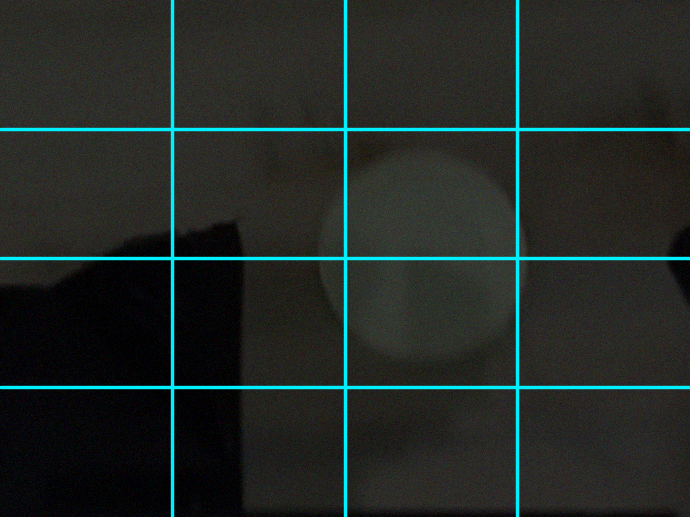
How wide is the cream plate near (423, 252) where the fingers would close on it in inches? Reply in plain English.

The cream plate near (423, 252) is roughly 4.5 inches across.

